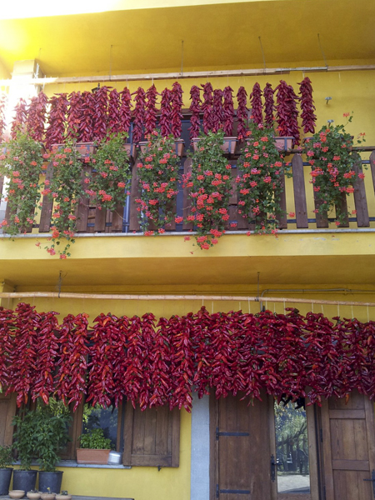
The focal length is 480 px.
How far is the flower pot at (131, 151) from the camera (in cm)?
724.6
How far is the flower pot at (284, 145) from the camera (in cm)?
724.2
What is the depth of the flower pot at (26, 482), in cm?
646.1
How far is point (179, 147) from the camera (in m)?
7.309
